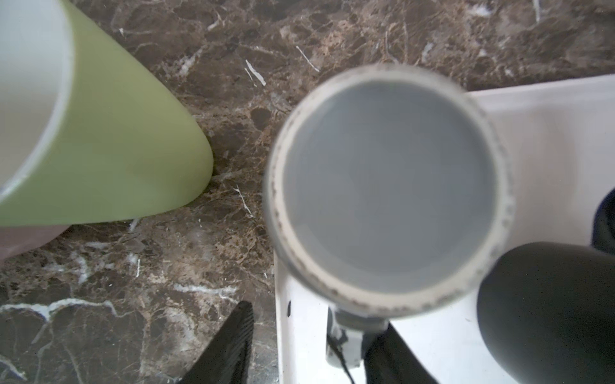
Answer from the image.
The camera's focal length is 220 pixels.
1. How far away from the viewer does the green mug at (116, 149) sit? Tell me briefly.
The green mug at (116, 149) sits 7.9 centimetres from the camera.
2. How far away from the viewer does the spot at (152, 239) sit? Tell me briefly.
The spot at (152, 239) sits 16.4 centimetres from the camera.
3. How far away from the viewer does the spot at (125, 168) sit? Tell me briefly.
The spot at (125, 168) sits 8.6 centimetres from the camera.
